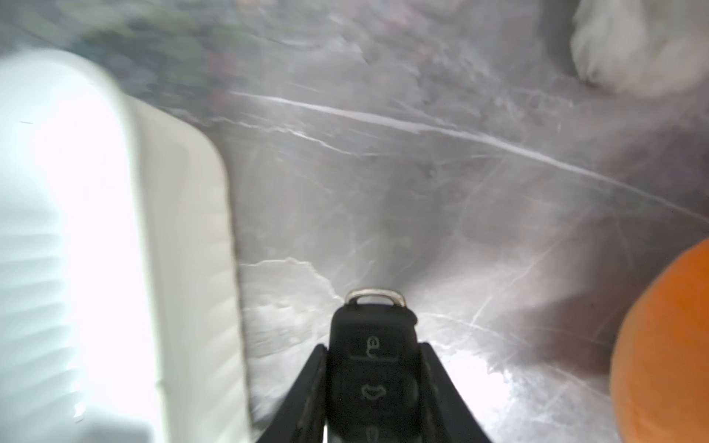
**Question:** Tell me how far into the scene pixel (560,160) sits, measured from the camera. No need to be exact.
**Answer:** 13 cm.

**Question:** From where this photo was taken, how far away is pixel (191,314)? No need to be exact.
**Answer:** 12 cm.

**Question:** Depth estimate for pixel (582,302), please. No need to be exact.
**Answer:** 13 cm.

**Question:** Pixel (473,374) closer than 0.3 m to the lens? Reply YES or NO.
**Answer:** YES.

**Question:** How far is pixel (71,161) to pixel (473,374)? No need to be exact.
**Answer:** 22 cm.

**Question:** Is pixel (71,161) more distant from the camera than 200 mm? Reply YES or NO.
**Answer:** NO.

